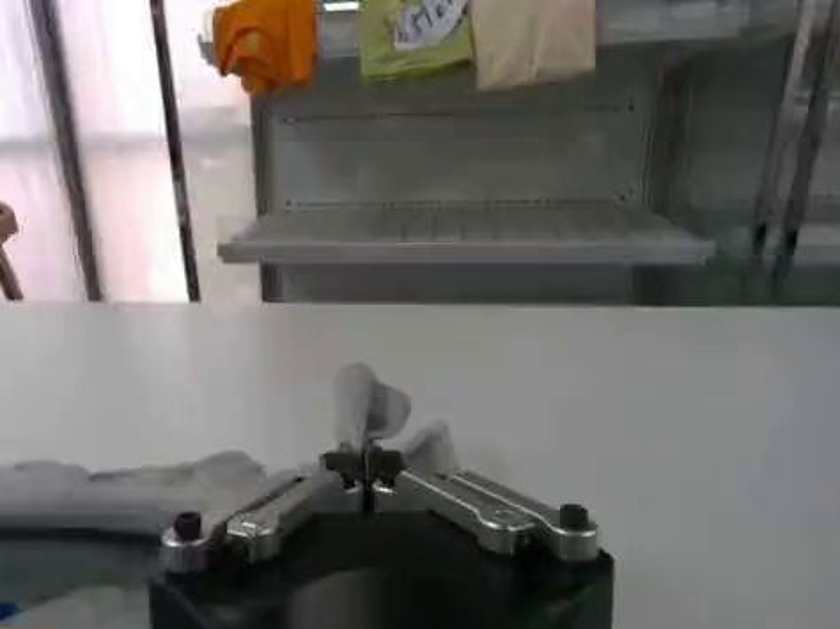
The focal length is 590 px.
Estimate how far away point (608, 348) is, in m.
0.46
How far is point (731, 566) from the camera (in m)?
0.24
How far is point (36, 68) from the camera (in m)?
1.73
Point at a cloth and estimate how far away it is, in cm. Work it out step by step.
Location: (536, 34)
Endpoints: (474, 45), (594, 45)
Size in pixels = 594 - 474 = 120 px
Actual size ≈ 19.0 cm
Depth = focal length × actual size / size in pixels = 590 × 19.0 / 120 = 93.4 cm
